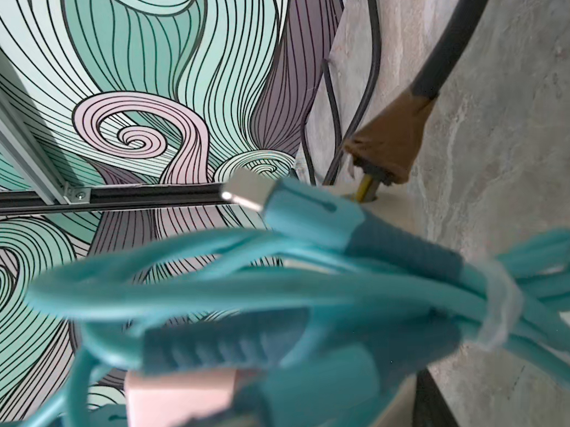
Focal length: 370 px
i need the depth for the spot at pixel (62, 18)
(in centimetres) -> 41.7 cm.
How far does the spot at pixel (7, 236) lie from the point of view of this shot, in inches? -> 28.3 in.
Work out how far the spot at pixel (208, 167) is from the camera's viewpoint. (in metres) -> 0.710 m.
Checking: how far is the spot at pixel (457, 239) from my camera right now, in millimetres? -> 198 mm.
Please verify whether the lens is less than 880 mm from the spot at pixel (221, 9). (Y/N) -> Y.
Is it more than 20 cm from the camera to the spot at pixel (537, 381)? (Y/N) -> N.
